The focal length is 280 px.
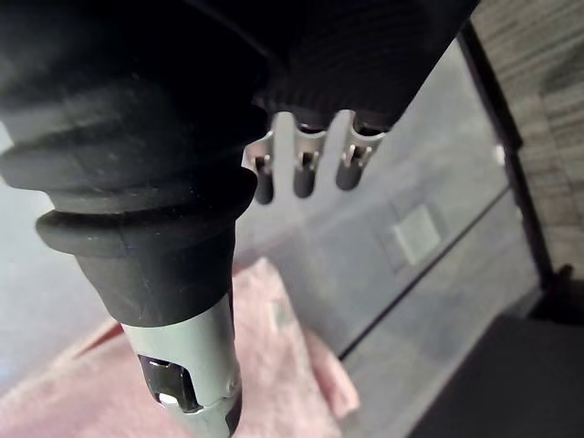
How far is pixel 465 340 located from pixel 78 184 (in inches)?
25.07

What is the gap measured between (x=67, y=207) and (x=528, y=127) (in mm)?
773

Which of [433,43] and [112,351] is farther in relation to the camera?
[112,351]

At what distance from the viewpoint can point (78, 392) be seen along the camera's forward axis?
25.2cm

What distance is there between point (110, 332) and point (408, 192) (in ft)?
1.49

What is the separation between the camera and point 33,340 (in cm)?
24.4

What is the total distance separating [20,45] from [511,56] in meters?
0.75

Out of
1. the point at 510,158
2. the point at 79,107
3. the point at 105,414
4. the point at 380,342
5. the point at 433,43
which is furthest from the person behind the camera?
the point at 510,158

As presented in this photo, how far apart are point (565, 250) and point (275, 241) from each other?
71.1 cm

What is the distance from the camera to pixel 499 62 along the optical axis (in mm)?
543

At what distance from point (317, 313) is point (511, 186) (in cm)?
53.7

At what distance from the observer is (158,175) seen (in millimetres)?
48

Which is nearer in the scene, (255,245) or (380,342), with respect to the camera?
(255,245)

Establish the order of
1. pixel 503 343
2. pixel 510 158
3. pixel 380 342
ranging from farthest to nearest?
pixel 510 158 > pixel 503 343 > pixel 380 342

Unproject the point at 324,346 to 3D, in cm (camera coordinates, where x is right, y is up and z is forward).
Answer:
(5.2, -15.8, 36.2)

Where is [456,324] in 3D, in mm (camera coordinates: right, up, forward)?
(315, -178, 501)

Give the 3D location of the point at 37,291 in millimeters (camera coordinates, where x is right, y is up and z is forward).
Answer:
(-228, -59, 247)

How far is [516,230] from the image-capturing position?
592 millimetres

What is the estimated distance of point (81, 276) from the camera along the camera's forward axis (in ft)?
0.86

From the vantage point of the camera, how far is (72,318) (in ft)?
0.84

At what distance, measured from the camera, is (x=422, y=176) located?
1.558ft

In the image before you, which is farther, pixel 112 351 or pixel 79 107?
pixel 112 351

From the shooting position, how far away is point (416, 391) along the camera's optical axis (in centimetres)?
45.4
